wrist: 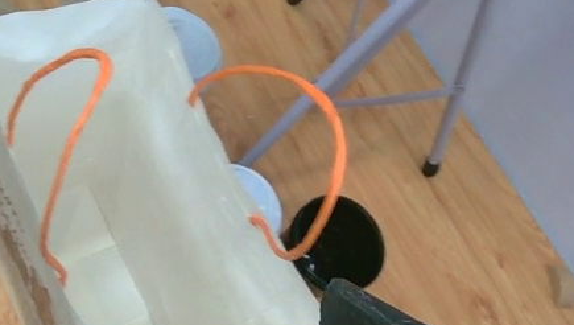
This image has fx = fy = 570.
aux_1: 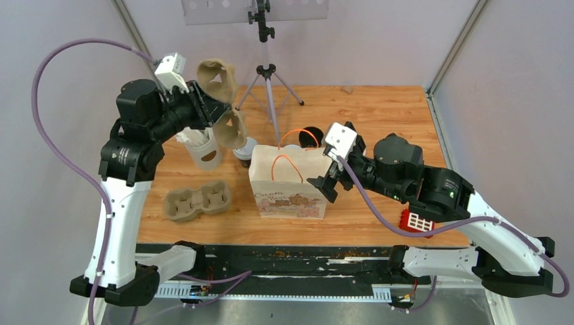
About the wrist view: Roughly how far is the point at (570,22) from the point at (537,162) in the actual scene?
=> Between the point at (570,22) and the point at (537,162), the distance is 167 mm.
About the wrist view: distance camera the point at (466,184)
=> The point at (466,184) appears at a camera distance of 759 mm.
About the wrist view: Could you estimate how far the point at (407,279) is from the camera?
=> The distance between the lens and the point at (407,279) is 657 mm.
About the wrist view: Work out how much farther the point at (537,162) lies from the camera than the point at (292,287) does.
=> Subtracting the depth of the point at (292,287) from that of the point at (537,162) gives 465 mm.
